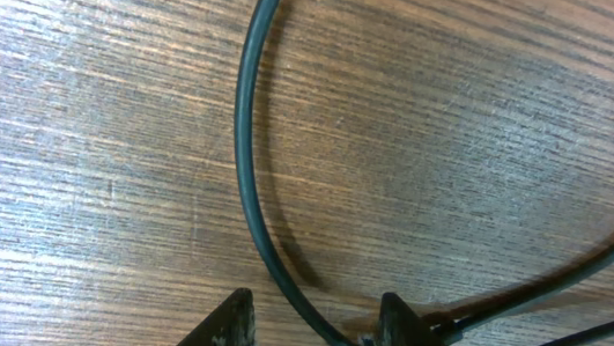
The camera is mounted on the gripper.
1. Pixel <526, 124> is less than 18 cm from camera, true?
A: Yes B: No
A
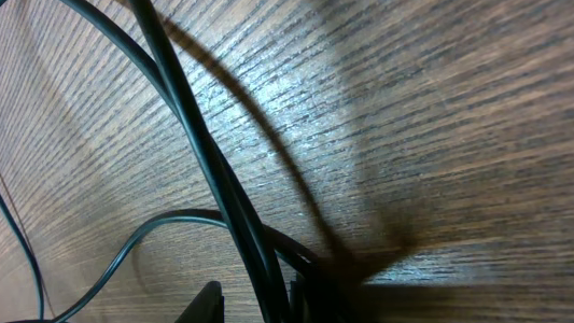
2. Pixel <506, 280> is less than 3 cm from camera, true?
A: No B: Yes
A
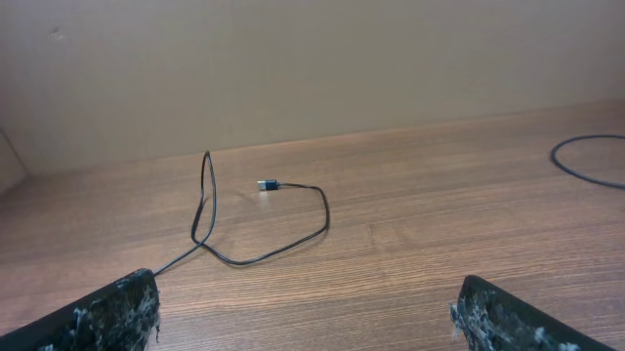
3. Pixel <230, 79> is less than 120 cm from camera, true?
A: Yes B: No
A
